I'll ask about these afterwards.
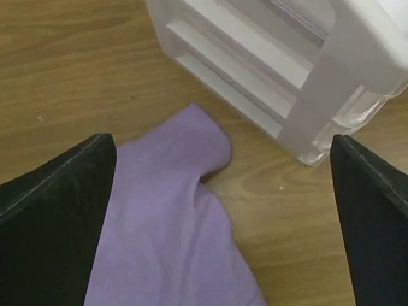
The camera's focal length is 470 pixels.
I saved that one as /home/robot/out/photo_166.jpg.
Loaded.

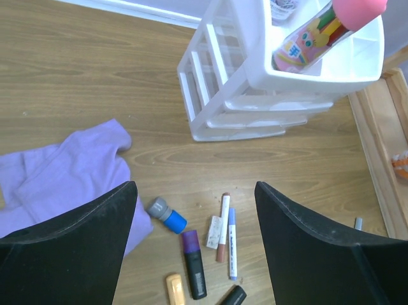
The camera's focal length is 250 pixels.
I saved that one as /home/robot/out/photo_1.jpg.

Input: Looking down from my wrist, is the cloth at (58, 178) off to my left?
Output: Yes
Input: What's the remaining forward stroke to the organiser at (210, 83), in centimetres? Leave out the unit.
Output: 28.0
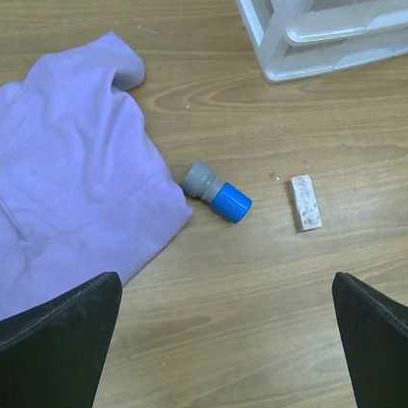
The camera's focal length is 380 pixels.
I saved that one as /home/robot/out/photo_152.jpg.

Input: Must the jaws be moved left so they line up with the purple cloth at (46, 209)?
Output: Yes
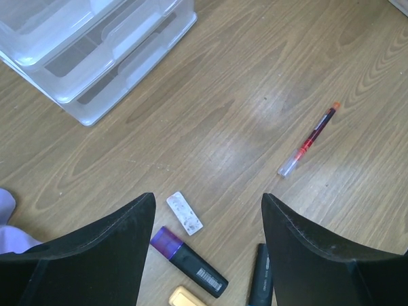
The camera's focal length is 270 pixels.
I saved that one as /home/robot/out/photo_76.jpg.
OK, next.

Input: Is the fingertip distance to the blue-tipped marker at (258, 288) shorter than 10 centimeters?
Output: No
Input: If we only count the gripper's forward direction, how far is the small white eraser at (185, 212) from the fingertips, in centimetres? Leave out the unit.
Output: 8.5
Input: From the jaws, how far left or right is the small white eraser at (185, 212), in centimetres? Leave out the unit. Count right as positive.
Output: -3.5
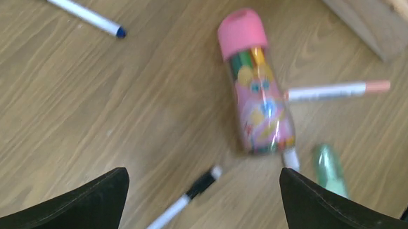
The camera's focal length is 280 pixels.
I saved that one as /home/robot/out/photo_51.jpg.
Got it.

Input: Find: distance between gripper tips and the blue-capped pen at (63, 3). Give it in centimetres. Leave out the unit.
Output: 21.7
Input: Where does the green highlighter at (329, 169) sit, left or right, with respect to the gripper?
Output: right
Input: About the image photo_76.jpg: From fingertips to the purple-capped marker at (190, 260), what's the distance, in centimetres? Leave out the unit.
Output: 19.0
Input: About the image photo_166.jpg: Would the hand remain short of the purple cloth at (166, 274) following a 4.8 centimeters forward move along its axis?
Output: No
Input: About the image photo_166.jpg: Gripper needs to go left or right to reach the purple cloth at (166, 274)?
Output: left
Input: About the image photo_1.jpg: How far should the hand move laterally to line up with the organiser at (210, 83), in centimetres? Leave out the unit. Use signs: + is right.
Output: 1.5
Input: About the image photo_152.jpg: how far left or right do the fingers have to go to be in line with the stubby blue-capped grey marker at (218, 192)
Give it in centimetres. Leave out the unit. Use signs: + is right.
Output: -1.5
